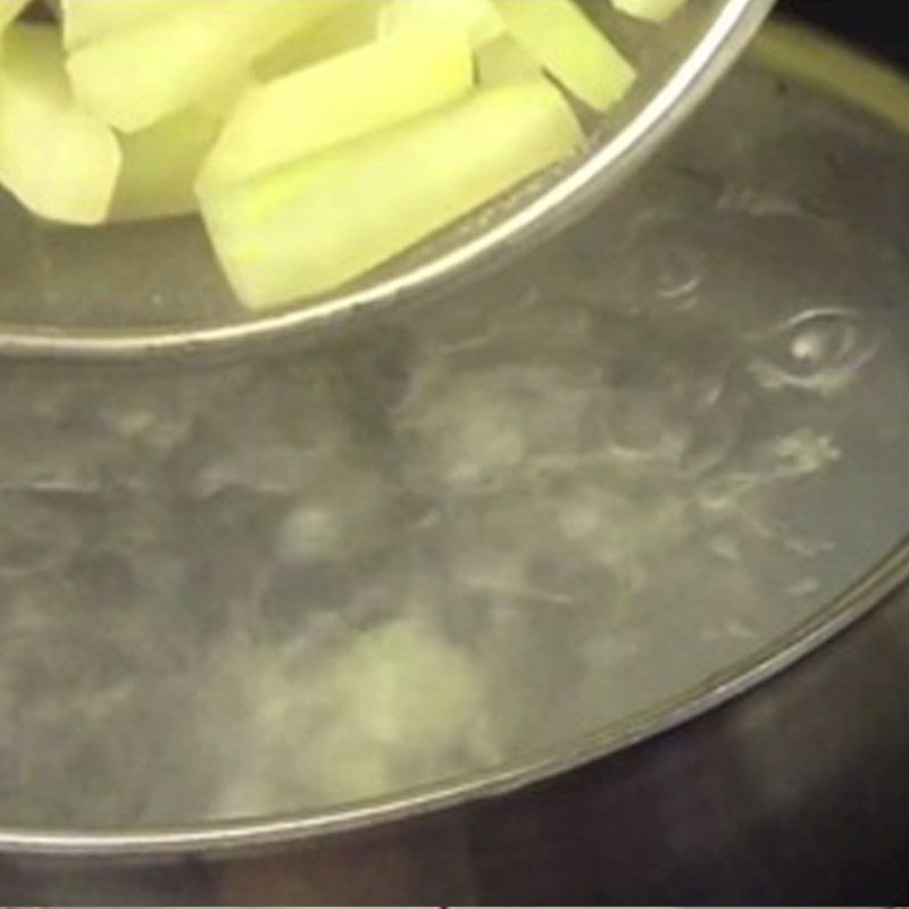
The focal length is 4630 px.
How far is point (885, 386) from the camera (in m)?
0.81
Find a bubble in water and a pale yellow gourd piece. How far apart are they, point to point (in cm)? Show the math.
Bubble in water: at (815, 351), depth ≈ 81.9 cm
Pale yellow gourd piece: at (382, 192), depth ≈ 74.7 cm
Gap in the image plane ≈ 7.9 cm
Depth gap = 81.9 − 74.7 = 7.2 cm
Straight-line distance = √(gap in the image plane² + depth gap²) = √(7.9² + 7.2²) = 10.7 cm
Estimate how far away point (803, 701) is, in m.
0.70
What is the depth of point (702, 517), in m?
0.78
